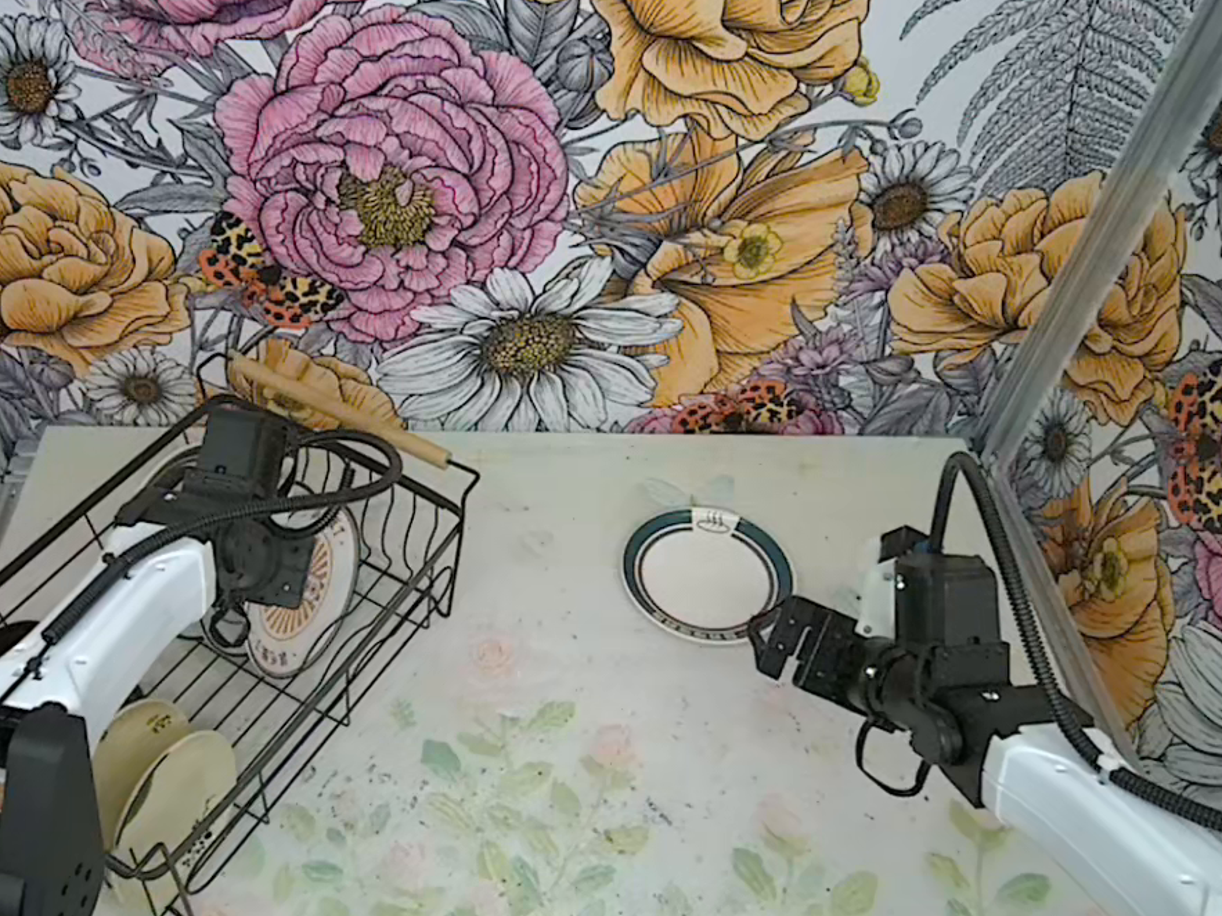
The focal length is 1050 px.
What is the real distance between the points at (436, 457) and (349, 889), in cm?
38.7
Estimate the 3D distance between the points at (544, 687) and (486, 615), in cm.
10.1
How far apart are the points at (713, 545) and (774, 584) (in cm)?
8.1
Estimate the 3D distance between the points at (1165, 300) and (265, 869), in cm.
98.2
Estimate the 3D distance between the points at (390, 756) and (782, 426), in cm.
64.3
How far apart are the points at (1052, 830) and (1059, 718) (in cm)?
6.1
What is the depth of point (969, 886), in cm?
90.4
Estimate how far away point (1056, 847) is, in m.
0.572
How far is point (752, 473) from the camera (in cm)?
122.6
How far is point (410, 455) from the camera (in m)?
0.967
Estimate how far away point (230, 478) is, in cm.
73.9
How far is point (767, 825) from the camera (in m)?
0.940
